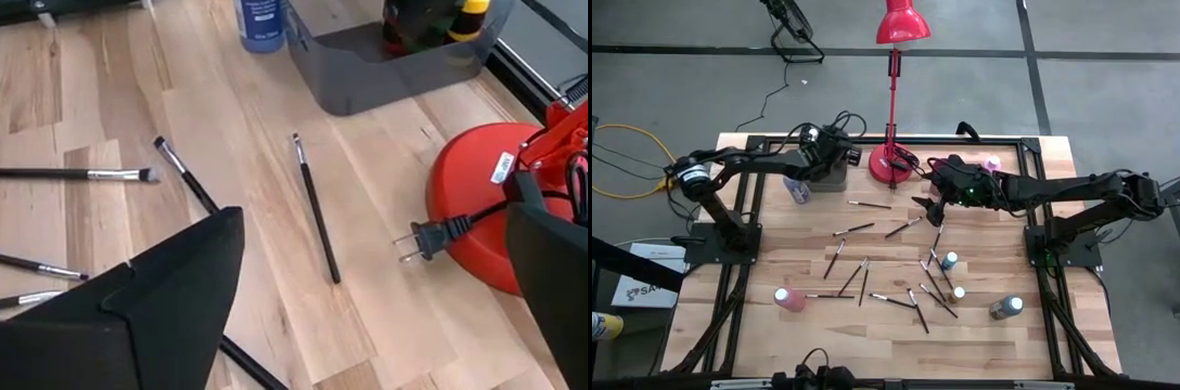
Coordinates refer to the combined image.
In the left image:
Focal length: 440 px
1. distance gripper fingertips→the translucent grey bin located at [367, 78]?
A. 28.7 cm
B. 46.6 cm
A
